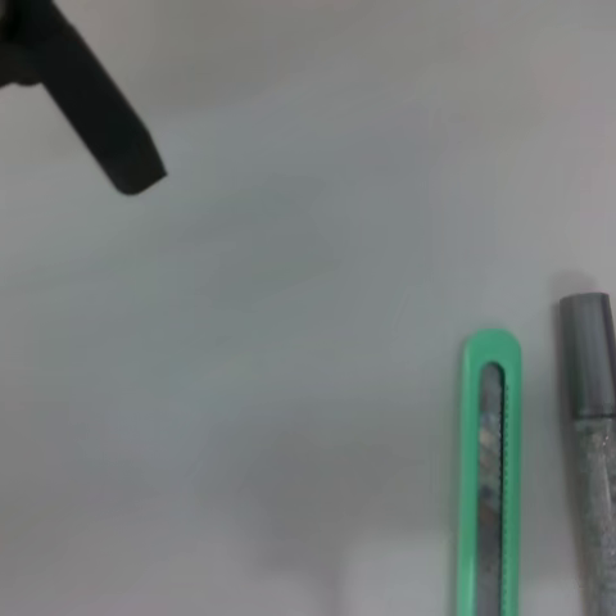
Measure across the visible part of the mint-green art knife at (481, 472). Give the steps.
Physical span ≈ 1.5 cm
Endpoints: (461, 472), (518, 473)
Span in pixels = sqrt((518 - 461)^2 + (473 - 472)^2) = 57 px
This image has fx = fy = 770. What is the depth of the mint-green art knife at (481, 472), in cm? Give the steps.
Distance from the camera = focal length * physical span / span in pixels = 770 * 1.5 / 57 = 20.3 cm
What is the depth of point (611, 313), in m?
0.215
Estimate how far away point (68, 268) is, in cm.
23.1
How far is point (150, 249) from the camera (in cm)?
23.0
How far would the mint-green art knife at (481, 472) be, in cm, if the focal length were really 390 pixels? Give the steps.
Distance from the camera = focal length * physical span / span in pixels = 390 * 1.5 / 57 = 10.3 cm
